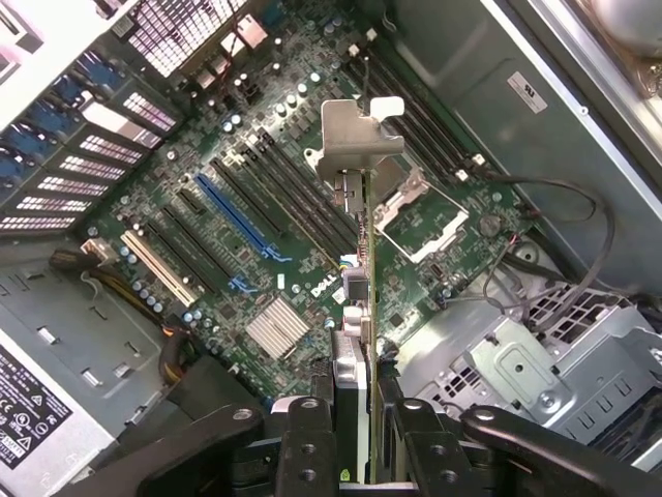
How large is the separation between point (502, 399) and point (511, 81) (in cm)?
23.6

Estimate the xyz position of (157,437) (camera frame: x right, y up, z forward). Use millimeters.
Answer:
(-106, -113, 249)

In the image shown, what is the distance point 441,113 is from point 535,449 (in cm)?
33.2

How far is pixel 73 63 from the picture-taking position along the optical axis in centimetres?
21.7

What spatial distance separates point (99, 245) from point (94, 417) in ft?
0.55

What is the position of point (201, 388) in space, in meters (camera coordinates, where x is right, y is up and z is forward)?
(-0.096, -0.101, 0.303)

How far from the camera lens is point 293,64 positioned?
362mm

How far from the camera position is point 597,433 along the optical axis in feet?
1.03

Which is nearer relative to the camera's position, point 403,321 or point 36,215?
point 36,215

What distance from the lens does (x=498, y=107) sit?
0.30 metres

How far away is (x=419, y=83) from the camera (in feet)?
1.20

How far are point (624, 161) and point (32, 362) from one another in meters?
0.36

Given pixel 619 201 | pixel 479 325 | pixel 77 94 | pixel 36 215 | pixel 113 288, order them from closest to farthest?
pixel 77 94
pixel 619 201
pixel 36 215
pixel 113 288
pixel 479 325

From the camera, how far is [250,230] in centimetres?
36.6

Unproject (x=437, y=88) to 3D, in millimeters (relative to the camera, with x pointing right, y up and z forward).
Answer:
(95, 147, 360)

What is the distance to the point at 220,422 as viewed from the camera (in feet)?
0.33

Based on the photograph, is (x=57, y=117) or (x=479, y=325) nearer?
(x=57, y=117)

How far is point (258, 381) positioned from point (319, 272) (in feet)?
0.39

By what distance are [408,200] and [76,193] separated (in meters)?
0.27

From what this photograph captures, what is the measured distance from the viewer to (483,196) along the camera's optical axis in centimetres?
37.7

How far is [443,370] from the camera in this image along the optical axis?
405 millimetres

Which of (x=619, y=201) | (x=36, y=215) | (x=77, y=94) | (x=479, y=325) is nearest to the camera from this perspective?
(x=77, y=94)
